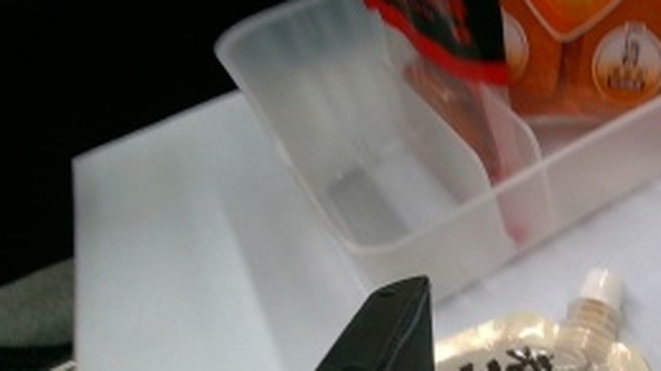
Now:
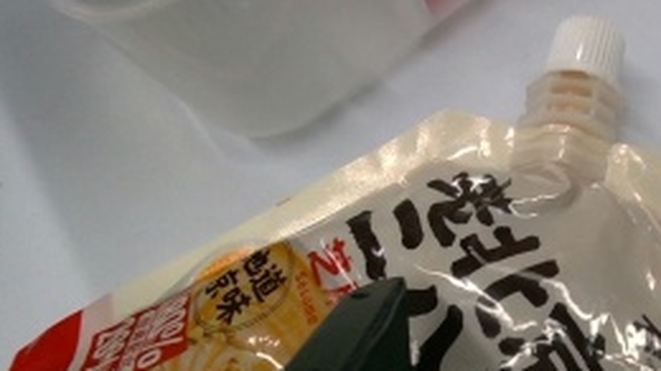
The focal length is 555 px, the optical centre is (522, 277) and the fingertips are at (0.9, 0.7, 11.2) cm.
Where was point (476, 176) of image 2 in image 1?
[534, 350]
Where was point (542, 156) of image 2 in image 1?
[573, 344]
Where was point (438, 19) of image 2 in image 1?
[520, 250]
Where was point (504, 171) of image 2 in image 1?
[550, 348]
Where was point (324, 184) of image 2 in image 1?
[444, 342]
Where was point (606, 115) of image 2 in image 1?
[610, 326]
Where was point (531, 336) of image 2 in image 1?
out of view
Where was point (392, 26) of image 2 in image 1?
[492, 251]
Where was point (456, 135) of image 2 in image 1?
[524, 324]
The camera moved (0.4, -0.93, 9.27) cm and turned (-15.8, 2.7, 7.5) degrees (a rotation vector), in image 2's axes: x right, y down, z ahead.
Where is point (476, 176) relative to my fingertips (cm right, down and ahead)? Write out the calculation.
Match in image 1: (534, 350)
Lens distortion: small
Corrected for the turn = (534, 350) rotated by (15.8, -2.7, -7.5) degrees = (507, 196)
Parallax in x = 507 - 476 = 31 px
Pixels from centre = 507 - 522 = -15 px
Depth = (focal length * move right - pixels from centre * move ahead) / parallax = (555 * 0.4 - (-15) * 9.27) / 31 = (222 - (-139.05)) / 31 = 361.05 / 31 = 11.6 cm
Right of the camera = (x - centre x) * depth / focal length = (476 - 522) * 11.6 / 555 = -1.0 cm
Down from the camera = (y - centre y) * depth / focal length = (176 - 277) * 11.6 / 555 = -2.1 cm
Offset = (right, down, depth) - fingertips = (-1.0, -2.1, 11.6) - (0.9, 0.7, 11.2) = (-1.9, -2.8, 0.4) cm
Between the fingers? no
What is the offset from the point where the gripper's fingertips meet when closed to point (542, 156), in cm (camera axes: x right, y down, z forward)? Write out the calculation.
Match in image 1: (573, 344)
Lens distortion: small
Corrected for the turn = (573, 344) rotated by (15.8, -2.7, -7.5) degrees = (545, 185)
Parallax in y = 185 - 156 = 29 px
Pixels from centre = 185 - 277 = -92 px
Depth = (focal length * move down - pixels from centre * move ahead) / parallax = (555 * (-0.93) - (-92) * 9.27) / 29 = (-516.15 - (-852.84)) / 29 = 336.69 / 29 = 11.6 cm
Right of the camera = (x - centre x) * depth / focal length = (542 - 522) * 11.6 / 555 = 0.4 cm
Down from the camera = (y - centre y) * depth / focal length = (156 - 277) * 11.6 / 555 = -2.5 cm
Offset = (right, down, depth) - fingertips = (0.4, -2.5, 11.6) - (0.9, 0.7, 11.2) = (-0.5, -3.2, 0.4) cm
Between the fingers? no
